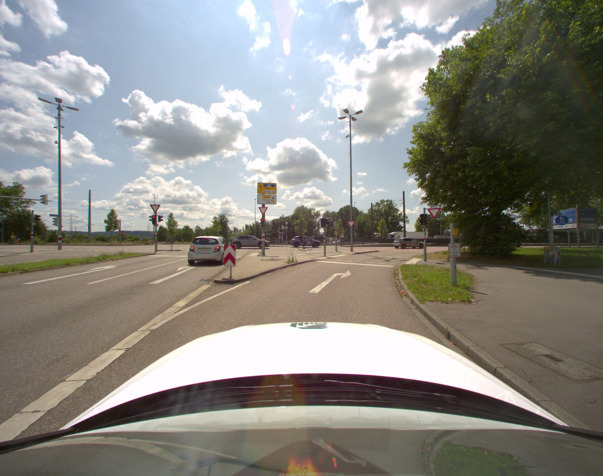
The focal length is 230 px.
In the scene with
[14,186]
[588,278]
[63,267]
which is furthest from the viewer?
[14,186]

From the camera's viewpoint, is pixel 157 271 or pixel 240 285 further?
pixel 157 271

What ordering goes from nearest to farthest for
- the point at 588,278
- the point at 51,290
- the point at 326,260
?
the point at 51,290 < the point at 588,278 < the point at 326,260

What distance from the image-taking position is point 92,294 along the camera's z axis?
5.72 m

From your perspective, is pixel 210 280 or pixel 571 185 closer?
pixel 210 280

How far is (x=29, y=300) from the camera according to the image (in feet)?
16.9

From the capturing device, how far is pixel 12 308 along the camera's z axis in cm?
453

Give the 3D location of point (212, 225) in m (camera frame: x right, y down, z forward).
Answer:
(-25.15, -3.06, 61.19)

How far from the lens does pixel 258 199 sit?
64.6ft

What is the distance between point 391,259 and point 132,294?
14.9 meters

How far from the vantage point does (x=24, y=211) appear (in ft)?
159

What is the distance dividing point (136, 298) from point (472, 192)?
2008 centimetres

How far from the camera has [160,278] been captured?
8.17 m

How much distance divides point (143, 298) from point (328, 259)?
11.6 m

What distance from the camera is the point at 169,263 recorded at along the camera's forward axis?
12122mm

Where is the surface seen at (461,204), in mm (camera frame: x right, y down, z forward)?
(11453, -2354, 16568)

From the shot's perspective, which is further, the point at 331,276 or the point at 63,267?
the point at 63,267

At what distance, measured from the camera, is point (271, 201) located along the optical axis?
65.1 feet

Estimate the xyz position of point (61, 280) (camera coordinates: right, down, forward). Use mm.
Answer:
(-7913, 1409, 7303)

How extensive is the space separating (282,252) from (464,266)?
14758 mm

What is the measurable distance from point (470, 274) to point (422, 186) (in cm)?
1159

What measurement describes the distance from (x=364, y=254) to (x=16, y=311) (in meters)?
19.6

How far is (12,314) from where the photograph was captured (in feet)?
13.7
